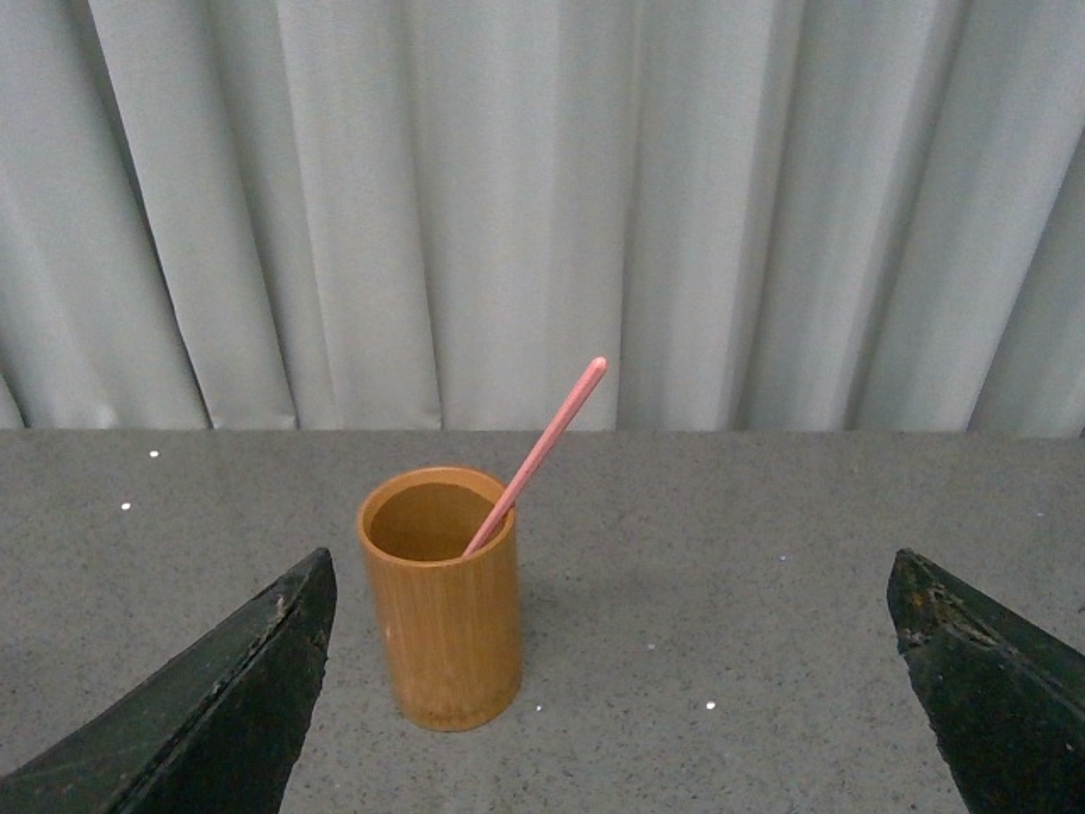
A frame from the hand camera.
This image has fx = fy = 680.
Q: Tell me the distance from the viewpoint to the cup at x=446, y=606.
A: Roughly 32.9 centimetres from the viewpoint.
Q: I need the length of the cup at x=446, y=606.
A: Roughly 14.5 centimetres at its longest.
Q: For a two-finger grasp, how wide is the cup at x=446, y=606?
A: Around 7.4 centimetres, I'd say.
